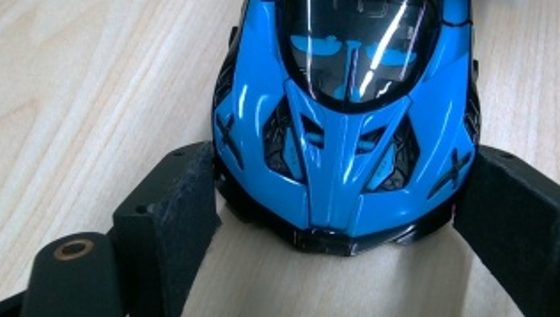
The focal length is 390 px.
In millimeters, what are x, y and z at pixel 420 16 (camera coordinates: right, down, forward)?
(31, -31, 82)

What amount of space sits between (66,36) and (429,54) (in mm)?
120

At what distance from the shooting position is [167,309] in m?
0.068

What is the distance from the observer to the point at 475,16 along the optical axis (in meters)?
0.129

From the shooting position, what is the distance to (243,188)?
0.087 metres

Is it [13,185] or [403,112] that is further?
[13,185]

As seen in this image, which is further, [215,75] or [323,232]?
[215,75]

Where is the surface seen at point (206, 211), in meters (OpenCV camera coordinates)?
(-0.016, 0.012, 0.087)

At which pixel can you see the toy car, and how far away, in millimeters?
[342, 105], 81 millimeters

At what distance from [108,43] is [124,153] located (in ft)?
0.136

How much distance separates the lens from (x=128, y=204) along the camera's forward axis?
67 mm

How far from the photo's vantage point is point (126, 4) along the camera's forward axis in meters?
0.138

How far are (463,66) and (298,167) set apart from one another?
0.139 feet

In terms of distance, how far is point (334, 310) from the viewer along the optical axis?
10.2cm

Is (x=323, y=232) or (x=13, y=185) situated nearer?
(x=323, y=232)

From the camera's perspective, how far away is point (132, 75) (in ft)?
0.420

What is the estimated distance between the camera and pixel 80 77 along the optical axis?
0.129 metres

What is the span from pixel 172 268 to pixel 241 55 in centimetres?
4.6
